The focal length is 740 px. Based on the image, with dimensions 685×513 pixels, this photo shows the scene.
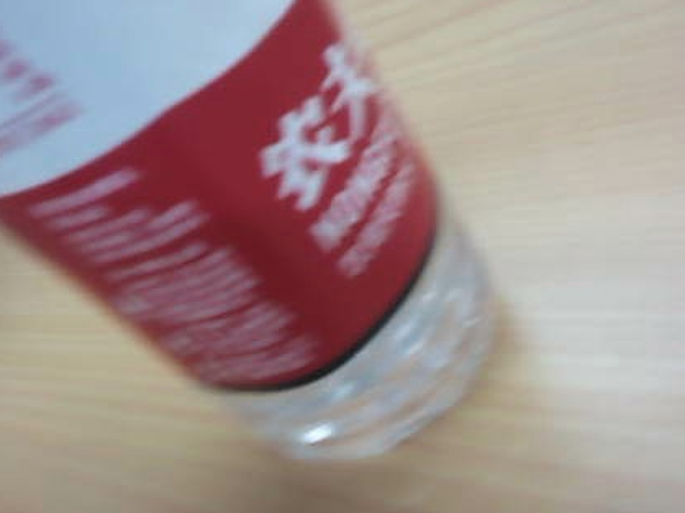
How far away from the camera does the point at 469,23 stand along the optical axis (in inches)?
9.00

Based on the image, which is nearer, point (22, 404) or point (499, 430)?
point (499, 430)

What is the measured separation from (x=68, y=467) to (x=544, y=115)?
6.03 inches

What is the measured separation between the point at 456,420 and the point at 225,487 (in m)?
0.055

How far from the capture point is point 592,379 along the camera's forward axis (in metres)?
0.142

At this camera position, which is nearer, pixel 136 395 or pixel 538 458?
pixel 538 458

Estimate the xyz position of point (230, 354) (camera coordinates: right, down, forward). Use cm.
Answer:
(-1.8, 1.5, 11.6)

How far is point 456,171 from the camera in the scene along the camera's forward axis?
0.633ft

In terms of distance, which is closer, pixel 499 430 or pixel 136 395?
pixel 499 430

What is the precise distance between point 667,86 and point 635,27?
2.5 cm

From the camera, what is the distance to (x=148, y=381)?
0.656 feet

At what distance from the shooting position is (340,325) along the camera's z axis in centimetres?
11.6

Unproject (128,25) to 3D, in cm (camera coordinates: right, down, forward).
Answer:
(-2.3, -2.5, 7.9)

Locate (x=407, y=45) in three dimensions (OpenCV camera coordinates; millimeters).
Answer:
(20, -67, 238)

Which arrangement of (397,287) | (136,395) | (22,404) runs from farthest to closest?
1. (22,404)
2. (136,395)
3. (397,287)

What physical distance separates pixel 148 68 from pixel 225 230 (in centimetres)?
2.4

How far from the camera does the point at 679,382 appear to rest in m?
0.135

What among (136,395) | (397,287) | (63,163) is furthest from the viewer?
(136,395)

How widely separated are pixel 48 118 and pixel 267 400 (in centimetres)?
6.3

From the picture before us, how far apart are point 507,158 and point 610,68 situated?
3.4 cm

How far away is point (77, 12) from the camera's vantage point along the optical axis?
0.076 m

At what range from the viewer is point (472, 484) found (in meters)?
0.140

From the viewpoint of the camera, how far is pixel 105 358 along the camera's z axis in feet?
0.703
